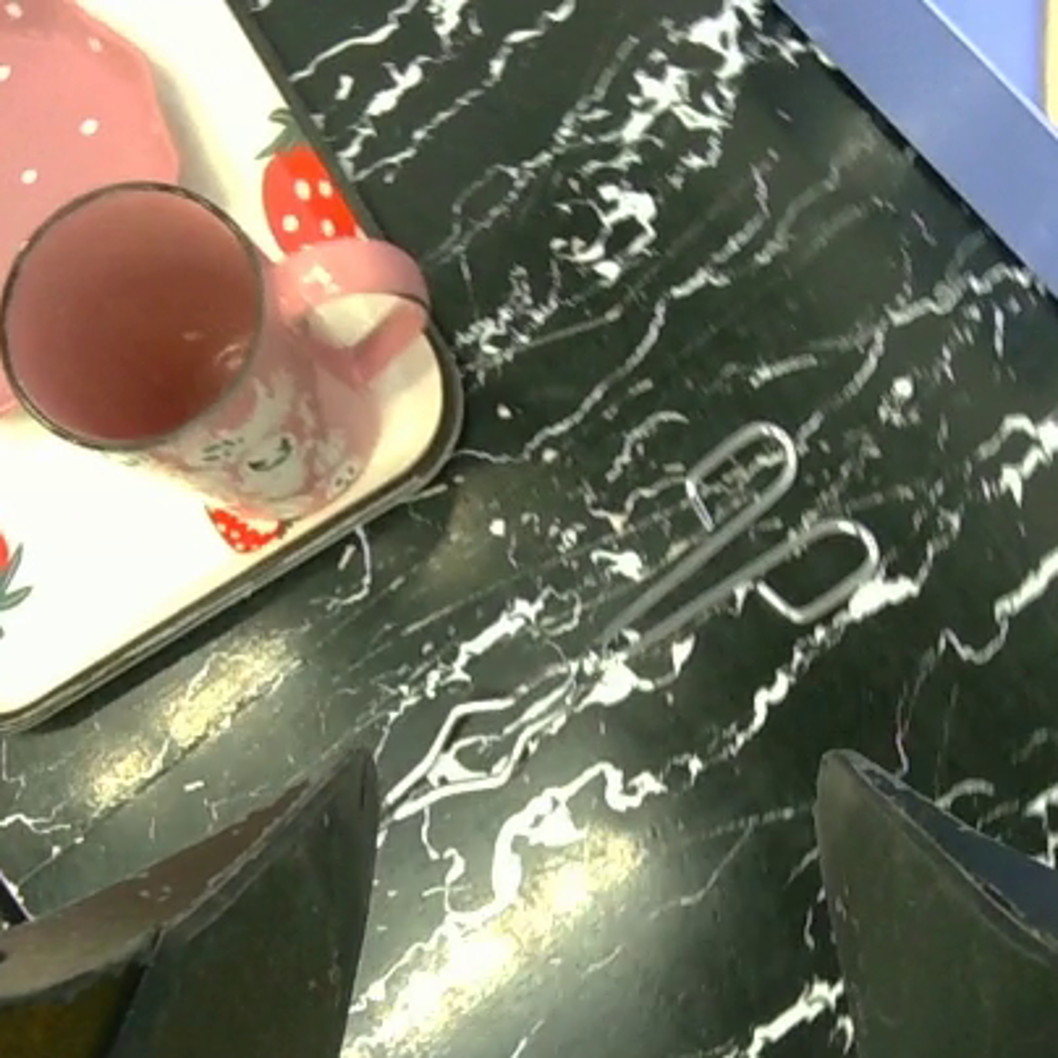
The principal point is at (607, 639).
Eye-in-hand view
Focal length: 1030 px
What is the position of the cup in centimetres, measured from the camera along the axes x right, y forward, z up?
(-16.3, 37.5, 10.8)
